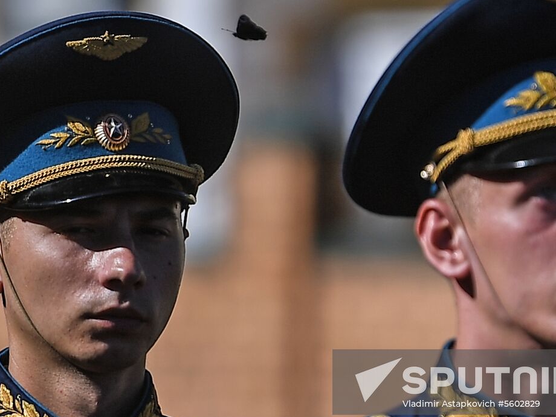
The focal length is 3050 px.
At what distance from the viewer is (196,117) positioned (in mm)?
8784

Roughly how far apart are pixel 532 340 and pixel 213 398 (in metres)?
16.9

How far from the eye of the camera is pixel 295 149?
24.0 metres

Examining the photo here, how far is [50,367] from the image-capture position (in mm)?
8012

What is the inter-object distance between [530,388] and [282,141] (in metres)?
16.5

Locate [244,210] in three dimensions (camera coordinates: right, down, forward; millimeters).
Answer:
(-266, 17, 24175)

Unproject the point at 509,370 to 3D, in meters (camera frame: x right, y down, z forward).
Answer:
(0.57, 0.40, 7.56)

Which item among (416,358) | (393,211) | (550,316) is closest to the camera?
(550,316)

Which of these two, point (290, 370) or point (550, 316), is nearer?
point (550, 316)

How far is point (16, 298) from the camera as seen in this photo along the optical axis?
8.06m

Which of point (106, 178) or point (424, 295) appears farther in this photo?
point (424, 295)

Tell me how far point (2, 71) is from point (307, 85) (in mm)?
21416

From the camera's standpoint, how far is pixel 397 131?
26.7 feet

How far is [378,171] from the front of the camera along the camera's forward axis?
8397mm

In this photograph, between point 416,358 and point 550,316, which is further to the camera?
point 416,358

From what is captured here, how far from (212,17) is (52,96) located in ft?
82.4

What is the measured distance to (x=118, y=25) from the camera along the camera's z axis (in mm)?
8075

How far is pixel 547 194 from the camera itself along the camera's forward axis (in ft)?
24.1

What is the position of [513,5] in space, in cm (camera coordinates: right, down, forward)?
(59, -51, 766)

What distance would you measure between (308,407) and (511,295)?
16630 mm

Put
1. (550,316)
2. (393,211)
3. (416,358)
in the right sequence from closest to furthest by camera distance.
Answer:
1. (550,316)
2. (393,211)
3. (416,358)

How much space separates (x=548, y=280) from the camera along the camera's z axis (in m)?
7.23

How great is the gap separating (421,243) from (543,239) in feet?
2.32
